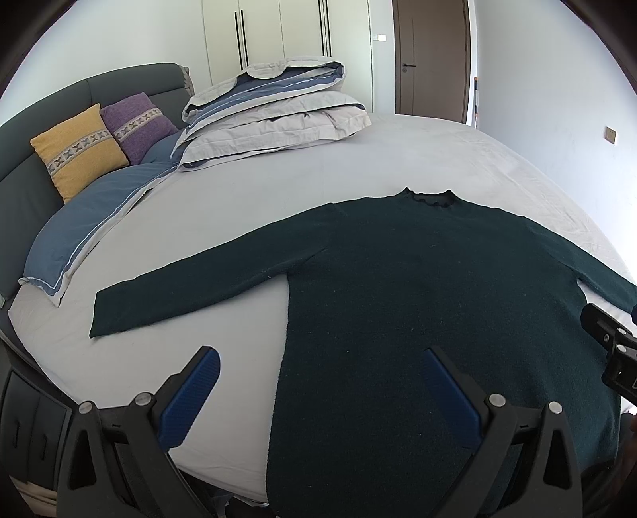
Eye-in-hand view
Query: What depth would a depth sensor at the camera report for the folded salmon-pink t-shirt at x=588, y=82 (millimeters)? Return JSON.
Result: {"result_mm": null}
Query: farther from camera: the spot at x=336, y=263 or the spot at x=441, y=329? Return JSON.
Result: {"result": "spot at x=336, y=263"}
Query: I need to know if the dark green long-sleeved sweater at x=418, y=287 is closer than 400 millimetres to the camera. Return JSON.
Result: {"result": true}
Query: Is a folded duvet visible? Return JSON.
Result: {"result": true}
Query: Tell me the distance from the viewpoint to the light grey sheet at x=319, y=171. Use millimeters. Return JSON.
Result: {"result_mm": 562}
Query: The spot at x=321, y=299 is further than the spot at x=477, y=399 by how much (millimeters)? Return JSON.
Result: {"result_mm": 202}
